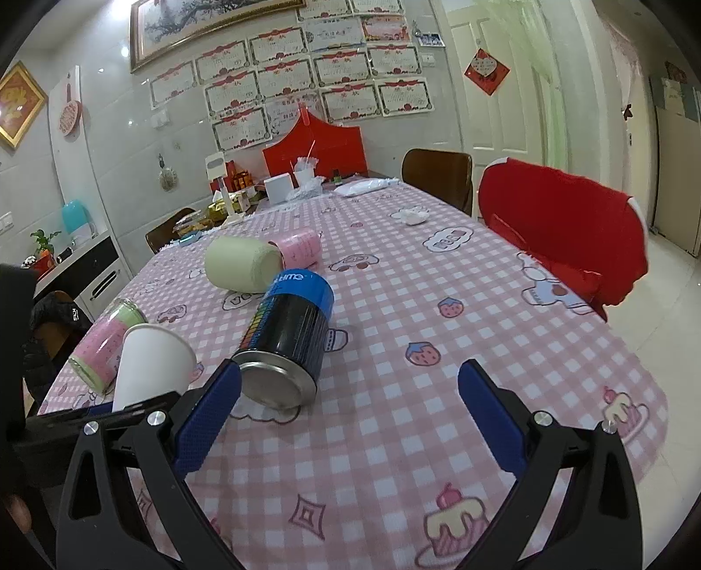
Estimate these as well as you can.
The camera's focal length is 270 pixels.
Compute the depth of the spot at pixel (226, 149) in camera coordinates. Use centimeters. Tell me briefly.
Somewhere near 108.6 centimeters.
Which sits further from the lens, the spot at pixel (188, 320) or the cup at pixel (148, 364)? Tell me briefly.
The spot at pixel (188, 320), I'd say.
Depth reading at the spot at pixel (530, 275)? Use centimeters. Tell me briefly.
26.4 centimeters from the camera.
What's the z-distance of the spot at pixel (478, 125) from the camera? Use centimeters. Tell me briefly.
Around 177.6 centimeters.
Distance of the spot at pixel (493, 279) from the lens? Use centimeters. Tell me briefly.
Somewhere near 27.8 centimeters.
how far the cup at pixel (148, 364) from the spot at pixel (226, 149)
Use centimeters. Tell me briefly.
Best guess: 125.5 centimeters.
